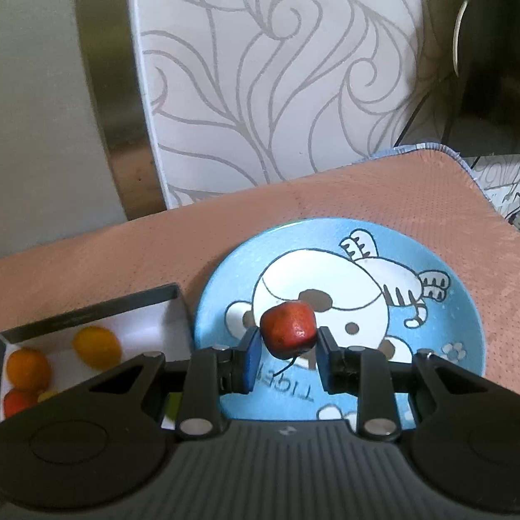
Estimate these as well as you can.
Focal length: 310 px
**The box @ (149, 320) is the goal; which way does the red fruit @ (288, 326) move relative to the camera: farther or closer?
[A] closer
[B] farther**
B

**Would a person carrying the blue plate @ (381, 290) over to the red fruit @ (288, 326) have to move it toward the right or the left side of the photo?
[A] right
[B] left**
B

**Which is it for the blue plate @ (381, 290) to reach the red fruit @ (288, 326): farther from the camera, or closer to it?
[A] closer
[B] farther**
A

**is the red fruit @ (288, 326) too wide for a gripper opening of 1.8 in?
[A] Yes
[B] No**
B

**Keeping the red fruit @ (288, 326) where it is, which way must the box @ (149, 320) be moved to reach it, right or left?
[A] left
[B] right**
B

